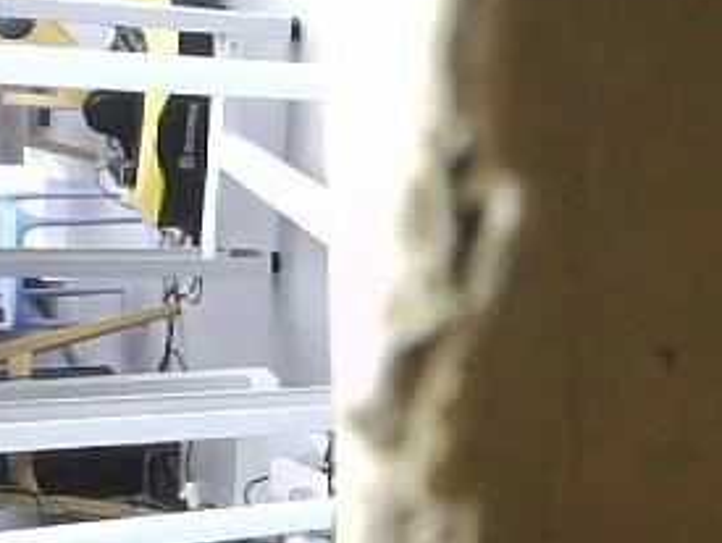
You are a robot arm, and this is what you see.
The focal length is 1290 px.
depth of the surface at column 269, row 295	3.26m
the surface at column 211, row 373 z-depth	2.99m
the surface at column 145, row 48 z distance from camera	3.41m
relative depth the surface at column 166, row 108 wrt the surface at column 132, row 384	0.94m
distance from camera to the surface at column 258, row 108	3.23m
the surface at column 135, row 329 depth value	3.84m
